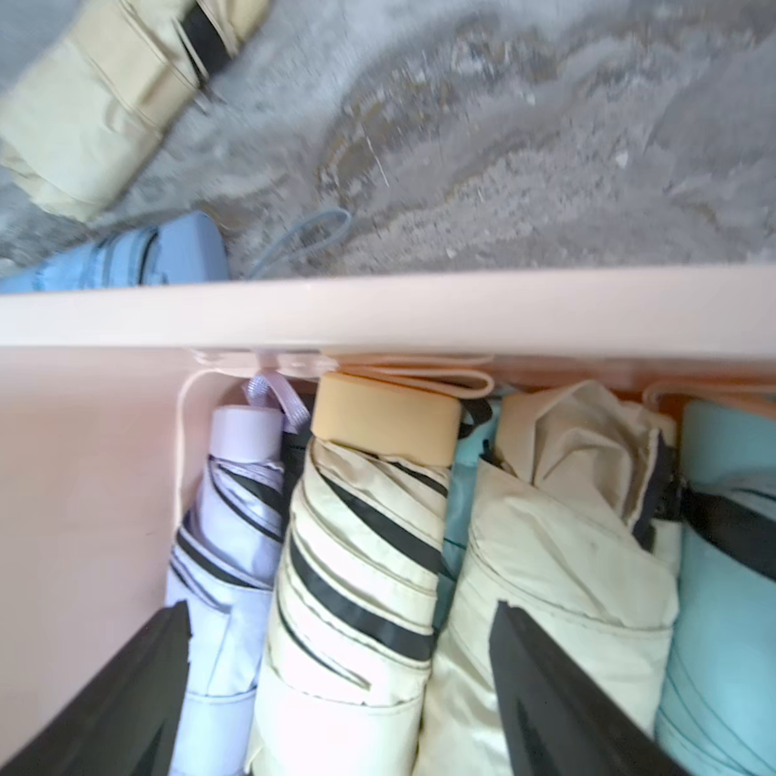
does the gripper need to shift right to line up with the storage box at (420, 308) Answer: Yes.
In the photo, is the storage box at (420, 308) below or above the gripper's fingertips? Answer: Above.
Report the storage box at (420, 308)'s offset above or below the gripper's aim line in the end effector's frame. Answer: 6.6cm up.
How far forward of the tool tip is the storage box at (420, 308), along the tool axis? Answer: 0.8cm.
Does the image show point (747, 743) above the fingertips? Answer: No.
